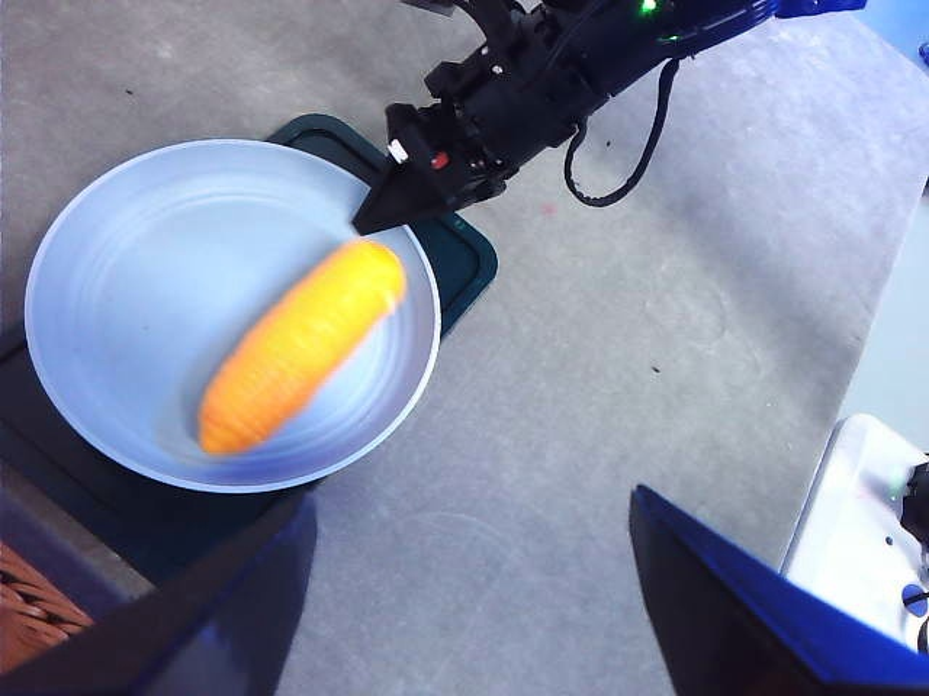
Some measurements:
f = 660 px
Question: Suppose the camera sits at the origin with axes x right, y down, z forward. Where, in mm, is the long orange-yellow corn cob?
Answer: -92, 3, 325

